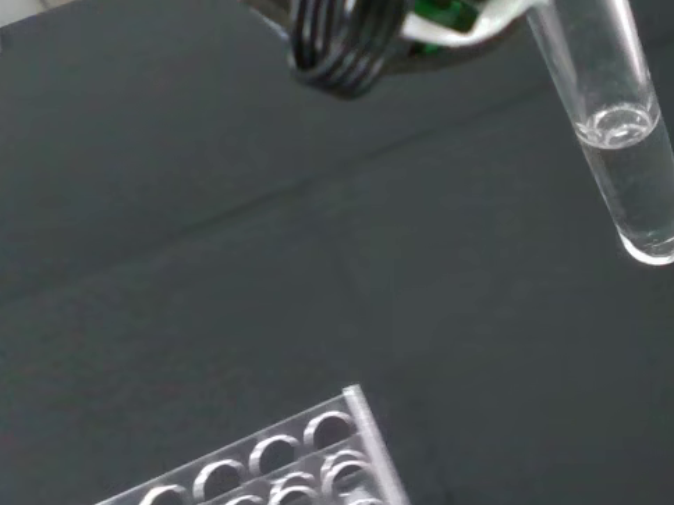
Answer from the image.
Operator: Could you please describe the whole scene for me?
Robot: A dark grey surface fills most of the view, with a faint line running across it. At the top, part of a gripper with black ridged and green parts is visible next to a clear test tube at the upper right. A transparent rack with rows of round holes sits at the bottom edge.
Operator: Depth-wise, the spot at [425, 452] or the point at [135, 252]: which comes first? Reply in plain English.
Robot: The nearer one is the spot at [425, 452].
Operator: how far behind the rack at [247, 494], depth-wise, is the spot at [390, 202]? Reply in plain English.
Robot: About 13.6 cm.
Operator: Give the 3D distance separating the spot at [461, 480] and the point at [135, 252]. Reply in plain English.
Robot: Around 25.9 cm, point to point.
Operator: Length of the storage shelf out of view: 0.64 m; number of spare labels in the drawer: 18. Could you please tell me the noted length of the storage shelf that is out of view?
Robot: The storage shelf's noted length is 0.64 m.
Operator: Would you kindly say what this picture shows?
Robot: The picture shows a transparent tube at the upper right, part of a gripper at the top, and a clear rack with round holes at the bottom, all against a dark grey surface.
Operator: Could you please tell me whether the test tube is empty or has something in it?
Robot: The test tube is partly filled with a clear liquid.
